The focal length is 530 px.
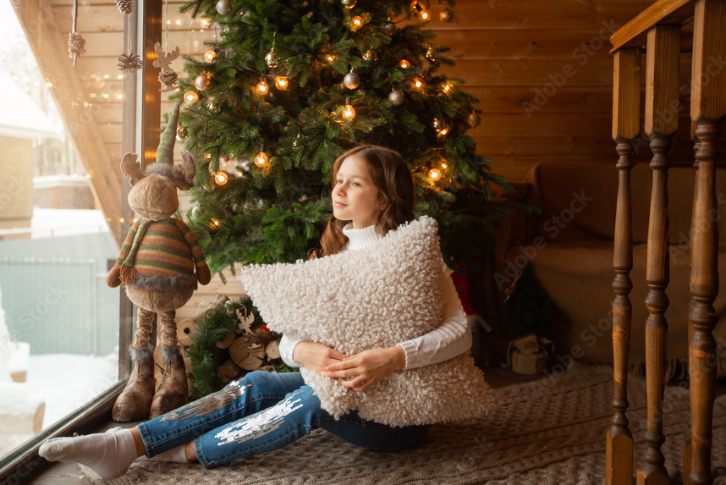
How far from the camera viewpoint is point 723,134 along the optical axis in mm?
3223

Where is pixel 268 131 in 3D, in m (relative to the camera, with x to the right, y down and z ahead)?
(-0.33, -0.39, 1.87)

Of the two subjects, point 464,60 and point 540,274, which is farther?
point 464,60

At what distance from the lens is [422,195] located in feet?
5.96

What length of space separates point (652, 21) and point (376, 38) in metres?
0.92

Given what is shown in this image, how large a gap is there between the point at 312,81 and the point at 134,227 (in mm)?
803

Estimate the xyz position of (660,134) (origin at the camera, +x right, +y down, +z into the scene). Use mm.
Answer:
(564, -206, 1036)

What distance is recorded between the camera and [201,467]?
1.34 m

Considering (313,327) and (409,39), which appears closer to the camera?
(313,327)

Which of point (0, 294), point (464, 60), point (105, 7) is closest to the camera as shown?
point (0, 294)

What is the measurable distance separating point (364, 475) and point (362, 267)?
1.74 feet

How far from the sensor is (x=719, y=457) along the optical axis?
4.83 feet

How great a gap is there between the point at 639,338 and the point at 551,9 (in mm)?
1671

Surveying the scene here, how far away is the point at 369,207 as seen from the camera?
1.36 meters

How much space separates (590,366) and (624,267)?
1.32 metres

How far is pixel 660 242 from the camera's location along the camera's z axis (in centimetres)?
108

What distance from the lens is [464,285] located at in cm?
239

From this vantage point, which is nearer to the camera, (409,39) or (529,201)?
(409,39)

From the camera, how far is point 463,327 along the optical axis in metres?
1.28

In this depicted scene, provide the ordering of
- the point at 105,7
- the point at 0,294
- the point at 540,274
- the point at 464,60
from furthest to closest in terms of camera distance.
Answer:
the point at 464,60, the point at 540,274, the point at 105,7, the point at 0,294

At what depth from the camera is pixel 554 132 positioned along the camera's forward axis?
10.7 ft

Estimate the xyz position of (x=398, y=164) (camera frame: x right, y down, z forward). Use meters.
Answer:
(0.09, -0.20, 1.38)

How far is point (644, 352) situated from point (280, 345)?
175 cm
